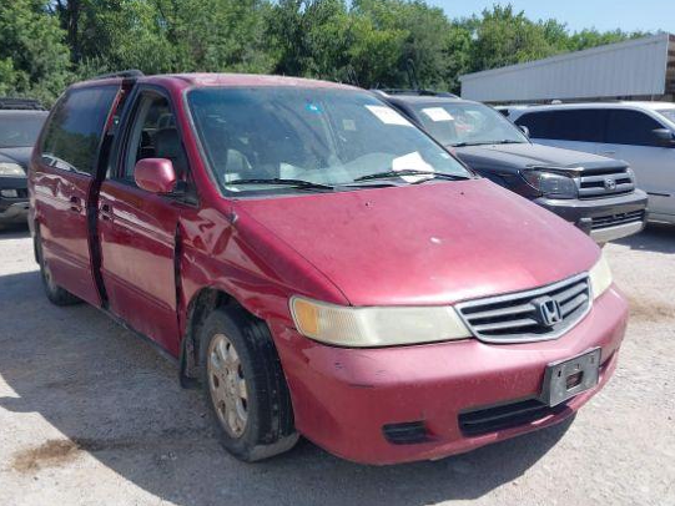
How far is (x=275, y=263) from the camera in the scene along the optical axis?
3003 millimetres

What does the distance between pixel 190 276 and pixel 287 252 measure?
76 centimetres

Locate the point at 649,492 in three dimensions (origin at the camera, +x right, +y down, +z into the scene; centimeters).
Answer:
(134, 103, 311)

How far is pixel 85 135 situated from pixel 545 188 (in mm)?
4358

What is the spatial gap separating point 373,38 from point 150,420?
158ft

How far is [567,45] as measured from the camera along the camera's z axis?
66298 mm

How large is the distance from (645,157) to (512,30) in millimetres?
48026

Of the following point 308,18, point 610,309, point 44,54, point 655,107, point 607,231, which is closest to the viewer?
point 610,309

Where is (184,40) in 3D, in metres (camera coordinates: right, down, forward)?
(-8.49, -11.75, 39.72)

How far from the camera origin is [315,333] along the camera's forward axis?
2.80 meters

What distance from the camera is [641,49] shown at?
66.8 feet

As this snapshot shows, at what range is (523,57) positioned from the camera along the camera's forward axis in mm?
52515

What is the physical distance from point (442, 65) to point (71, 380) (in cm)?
4865

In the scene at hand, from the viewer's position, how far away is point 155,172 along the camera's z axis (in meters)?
3.63

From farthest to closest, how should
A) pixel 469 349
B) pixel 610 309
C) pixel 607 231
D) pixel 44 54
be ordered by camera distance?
pixel 44 54
pixel 607 231
pixel 610 309
pixel 469 349

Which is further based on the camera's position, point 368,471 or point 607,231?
point 607,231

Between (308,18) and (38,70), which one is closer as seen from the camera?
(38,70)

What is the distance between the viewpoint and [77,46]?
35926 millimetres

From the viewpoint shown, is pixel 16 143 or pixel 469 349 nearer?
pixel 469 349

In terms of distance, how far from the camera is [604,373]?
3381 mm

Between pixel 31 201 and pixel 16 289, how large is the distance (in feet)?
3.73

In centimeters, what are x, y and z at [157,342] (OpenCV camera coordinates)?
(-103, 51, 408)

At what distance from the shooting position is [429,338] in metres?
2.79
